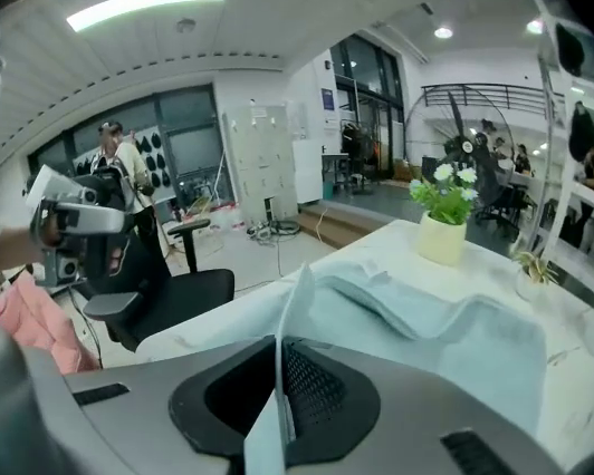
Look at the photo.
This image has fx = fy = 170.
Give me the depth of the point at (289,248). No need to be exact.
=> About 79 inches
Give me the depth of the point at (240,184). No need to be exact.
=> About 90 inches
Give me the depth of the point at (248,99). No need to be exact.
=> About 91 inches
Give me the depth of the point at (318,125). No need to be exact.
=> About 120 inches
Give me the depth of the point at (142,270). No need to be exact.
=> About 25 inches
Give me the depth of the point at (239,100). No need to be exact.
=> About 89 inches
